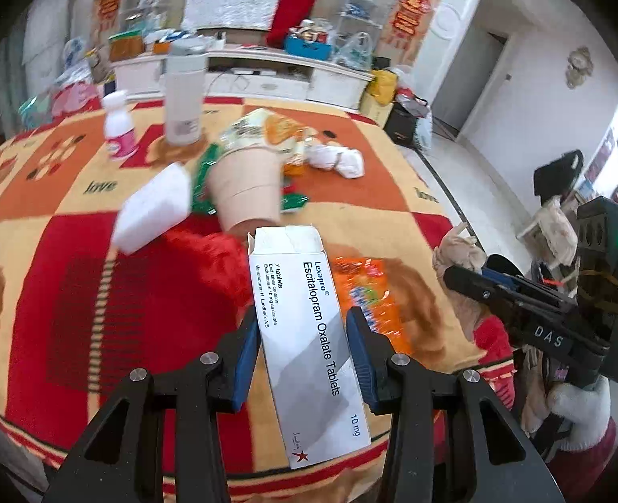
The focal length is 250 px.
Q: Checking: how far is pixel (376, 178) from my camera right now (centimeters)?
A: approximately 38.6 cm
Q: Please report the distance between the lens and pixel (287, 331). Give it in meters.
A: approximately 0.105 m
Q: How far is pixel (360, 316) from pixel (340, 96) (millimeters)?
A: approximately 1854 mm
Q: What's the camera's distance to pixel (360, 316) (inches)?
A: approximately 4.3 in
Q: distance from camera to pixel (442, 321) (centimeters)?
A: approximately 24.5 cm
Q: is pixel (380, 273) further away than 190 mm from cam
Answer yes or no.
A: yes
